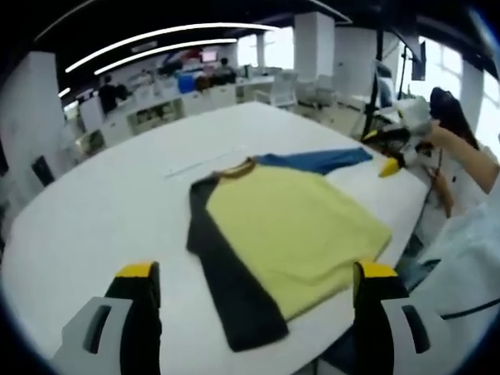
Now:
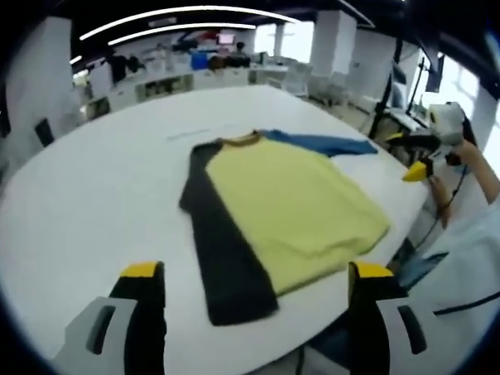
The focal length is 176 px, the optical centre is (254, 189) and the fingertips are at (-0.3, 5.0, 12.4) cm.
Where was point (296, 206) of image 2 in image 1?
[296, 234]
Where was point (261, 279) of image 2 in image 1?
[270, 308]
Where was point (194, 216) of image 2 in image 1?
[202, 257]
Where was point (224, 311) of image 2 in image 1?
[241, 339]
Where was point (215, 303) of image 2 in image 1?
[232, 333]
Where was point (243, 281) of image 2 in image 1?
[254, 312]
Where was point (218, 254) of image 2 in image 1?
[229, 290]
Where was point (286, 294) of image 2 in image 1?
[295, 318]
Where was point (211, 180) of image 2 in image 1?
[212, 218]
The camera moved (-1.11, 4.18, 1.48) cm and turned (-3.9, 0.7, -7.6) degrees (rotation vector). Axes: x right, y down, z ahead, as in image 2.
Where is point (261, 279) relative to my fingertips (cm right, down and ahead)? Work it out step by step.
Match in image 1: (270, 308)
Lens distortion: too large to triangulate
Depth by eye ≈ 20.8 cm
Right of the camera ≈ 0.8 cm
Down from the camera ≈ 11.7 cm
From the fingertips = (right, down, depth) − fingertips = (0.8, 11.7, 20.8) − (-0.3, 5.0, 12.4) = (1.1, 6.7, 8.4) cm
If I closed now, would that point be between the fingertips? no
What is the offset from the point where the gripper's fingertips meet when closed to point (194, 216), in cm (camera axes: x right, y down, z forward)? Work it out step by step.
Match in image 1: (202, 257)
Lens distortion: too large to triangulate
Depth by eye ≈ 26.8 cm
Right of the camera ≈ -9.8 cm
Down from the camera ≈ 4.3 cm
From the fingertips = (right, down, depth) − fingertips = (-9.8, 4.3, 26.8) − (-0.3, 5.0, 12.4) = (-9.5, -0.7, 14.4) cm
If I closed now, would that point be between the fingertips? no
